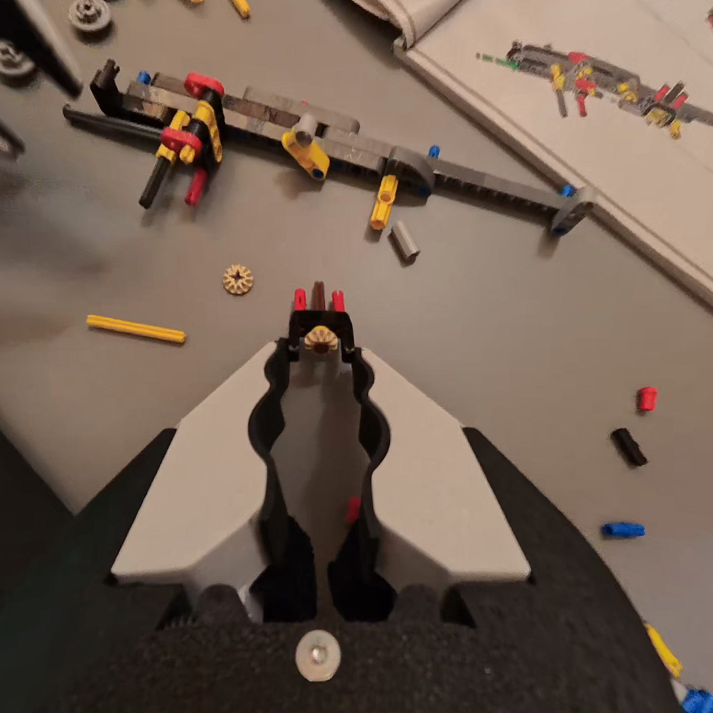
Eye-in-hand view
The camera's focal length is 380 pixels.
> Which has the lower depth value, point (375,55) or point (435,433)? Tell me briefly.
In the comparison between point (375,55) and point (435,433), the closer to the camera is point (435,433).
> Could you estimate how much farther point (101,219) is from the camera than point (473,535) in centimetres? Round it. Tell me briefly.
The extra depth of point (101,219) over point (473,535) is 10 centimetres.
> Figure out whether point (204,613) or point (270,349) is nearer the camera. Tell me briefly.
The nearer to the camera, of point (270,349) and point (204,613), is point (204,613).
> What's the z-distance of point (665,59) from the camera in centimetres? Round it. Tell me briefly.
In this image, the depth of point (665,59) is roughly 22 centimetres.
